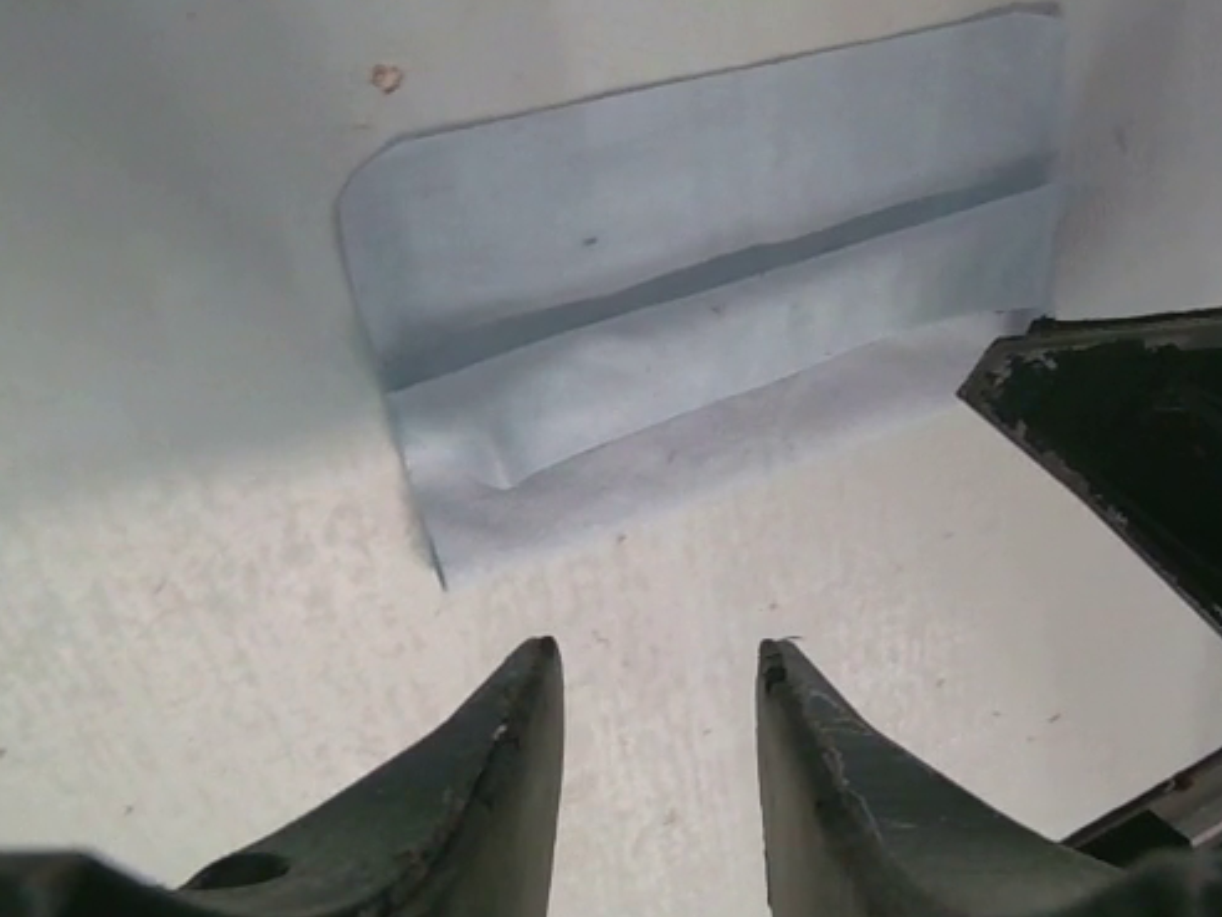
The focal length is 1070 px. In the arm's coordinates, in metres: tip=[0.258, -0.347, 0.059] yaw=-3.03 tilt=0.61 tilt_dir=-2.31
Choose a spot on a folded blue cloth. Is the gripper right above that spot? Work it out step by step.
Folded blue cloth: at (706, 259)
Where the gripper would land: (529, 519)
Error right in the image ~ 0.034 m
Error up in the image ~ 0.041 m
Image right, in the arm's axes = (cos(yaw), sin(yaw)) = (cos(-3.03), sin(-3.03)) = (-0.994, -0.111)
Image up, in the arm's axes = (-sin(yaw), cos(yaw)) = (0.111, -0.994)
Move = error right * image right + error up * image up = 0.034 * (-0.994, -0.111) + 0.041 * (0.111, -0.994) = (-0.029, -0.045) m
Target = tip + move = (0.258, -0.347) + (-0.029, -0.045) = (0.229, -0.392) m
Distance to move = sqrt((-0.029)**2 + (-0.045)**2) = 0.054 m
Lined up (within 0.02 m)? 0.054 >= 0.02, so no
